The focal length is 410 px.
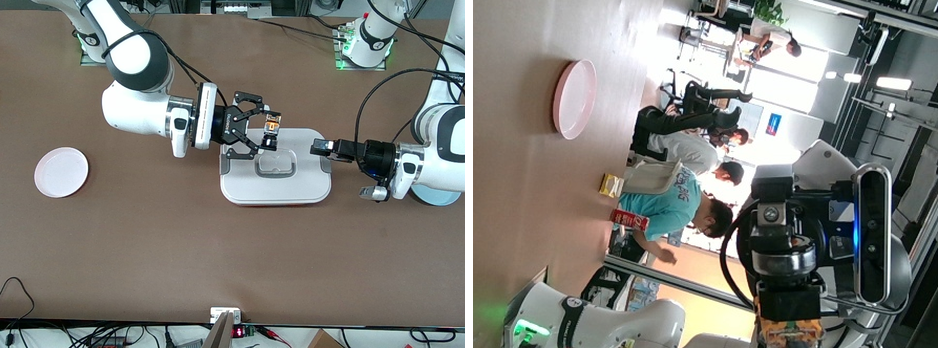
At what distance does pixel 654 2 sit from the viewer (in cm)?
131.7

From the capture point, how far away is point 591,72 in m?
0.97

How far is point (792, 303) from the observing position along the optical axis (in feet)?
0.97

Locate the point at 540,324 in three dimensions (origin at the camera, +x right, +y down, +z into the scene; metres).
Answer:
(-0.378, 0.345, 0.900)

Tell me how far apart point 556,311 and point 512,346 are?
0.395 ft

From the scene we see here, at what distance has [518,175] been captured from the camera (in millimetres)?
766

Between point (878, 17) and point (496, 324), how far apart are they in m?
1.42

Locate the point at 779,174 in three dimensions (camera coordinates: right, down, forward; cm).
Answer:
(6.1, 0.1, 33.6)

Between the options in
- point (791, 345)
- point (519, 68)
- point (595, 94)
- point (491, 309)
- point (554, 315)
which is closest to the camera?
point (791, 345)

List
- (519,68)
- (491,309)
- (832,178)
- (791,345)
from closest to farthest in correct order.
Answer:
1. (791,345)
2. (832,178)
3. (519,68)
4. (491,309)

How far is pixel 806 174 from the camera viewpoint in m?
0.40

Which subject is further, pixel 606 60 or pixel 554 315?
pixel 606 60

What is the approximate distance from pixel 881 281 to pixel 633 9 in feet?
3.44

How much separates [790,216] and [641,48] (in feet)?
3.65

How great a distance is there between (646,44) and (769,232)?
46.65 inches

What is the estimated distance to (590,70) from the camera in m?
0.95

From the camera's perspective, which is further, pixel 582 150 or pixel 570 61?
pixel 582 150

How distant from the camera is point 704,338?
0.83 metres

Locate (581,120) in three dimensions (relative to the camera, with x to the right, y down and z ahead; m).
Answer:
(-0.298, -0.129, 0.976)

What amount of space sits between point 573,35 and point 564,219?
0.47 metres

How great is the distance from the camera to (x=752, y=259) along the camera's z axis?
314 mm

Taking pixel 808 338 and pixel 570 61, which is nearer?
pixel 808 338

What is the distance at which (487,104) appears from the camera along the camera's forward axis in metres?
0.62
